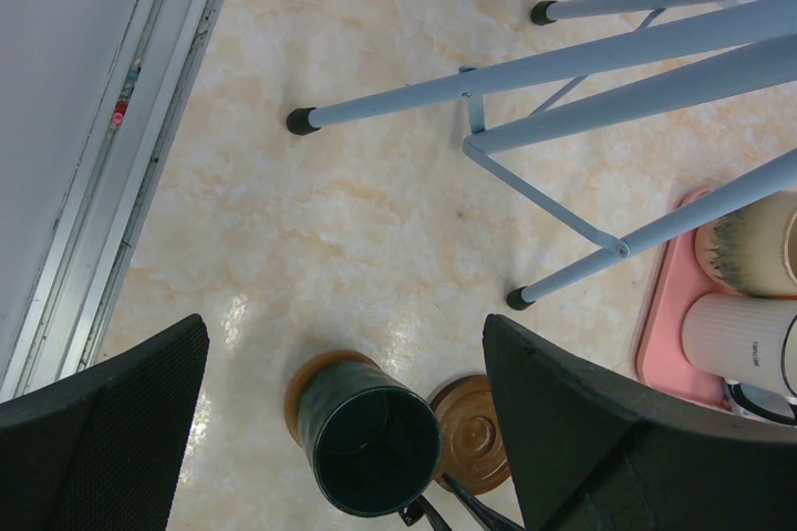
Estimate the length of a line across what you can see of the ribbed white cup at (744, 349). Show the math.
Physical size ≈ 8.1 cm
Edge pixels: (742, 380), (749, 298)
Size in pixels = √((749 − 742)² + (380 − 298)²) = 82 px
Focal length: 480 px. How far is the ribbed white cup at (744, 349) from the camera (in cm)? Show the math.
Depth = focal length × physical size ÷ size in pixels = 480 × 8.1 ÷ 82 = 47.4 cm
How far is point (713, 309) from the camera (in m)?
0.484
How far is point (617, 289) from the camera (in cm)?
47.8
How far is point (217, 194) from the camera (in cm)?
35.5
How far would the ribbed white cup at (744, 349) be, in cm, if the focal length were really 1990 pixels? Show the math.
Depth = focal length × physical size ÷ size in pixels = 1990 × 8.1 ÷ 82 = 196.6 cm
